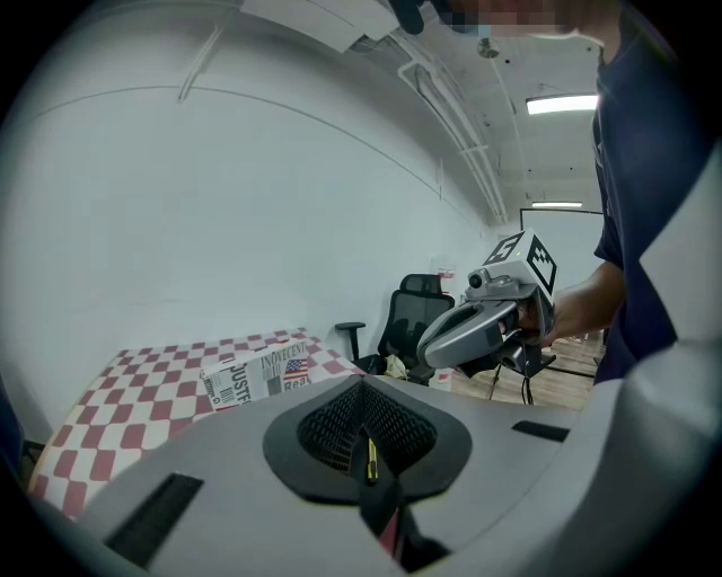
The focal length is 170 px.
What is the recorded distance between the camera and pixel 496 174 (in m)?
2.496

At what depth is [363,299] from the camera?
1288mm

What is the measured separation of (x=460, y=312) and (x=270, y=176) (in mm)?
1061

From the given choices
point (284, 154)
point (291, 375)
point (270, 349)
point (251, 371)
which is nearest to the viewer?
point (251, 371)

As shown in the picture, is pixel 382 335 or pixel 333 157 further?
pixel 382 335

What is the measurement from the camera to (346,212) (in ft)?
3.635

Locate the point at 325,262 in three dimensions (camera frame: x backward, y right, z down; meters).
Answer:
(-1.052, -0.222, -0.172)

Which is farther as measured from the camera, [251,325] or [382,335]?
[382,335]

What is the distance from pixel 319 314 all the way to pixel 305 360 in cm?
64.1

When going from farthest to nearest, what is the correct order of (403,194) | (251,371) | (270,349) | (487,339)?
1. (403,194)
2. (270,349)
3. (251,371)
4. (487,339)

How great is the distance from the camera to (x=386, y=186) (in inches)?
51.64

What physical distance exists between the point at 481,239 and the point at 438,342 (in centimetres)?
420.0

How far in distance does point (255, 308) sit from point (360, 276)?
2.388 ft

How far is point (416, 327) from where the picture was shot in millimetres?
1180

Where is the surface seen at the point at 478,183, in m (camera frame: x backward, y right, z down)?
(-2.217, 1.973, -1.773)

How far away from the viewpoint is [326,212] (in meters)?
1.014

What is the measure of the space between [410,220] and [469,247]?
6.453ft

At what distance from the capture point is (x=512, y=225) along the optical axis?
3.322 meters

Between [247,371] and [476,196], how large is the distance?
4.403m

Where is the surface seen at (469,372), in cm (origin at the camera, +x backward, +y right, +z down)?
(-17.9, 13.7, 10.5)

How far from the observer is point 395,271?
149.1cm

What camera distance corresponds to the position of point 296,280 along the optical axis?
94.6 cm
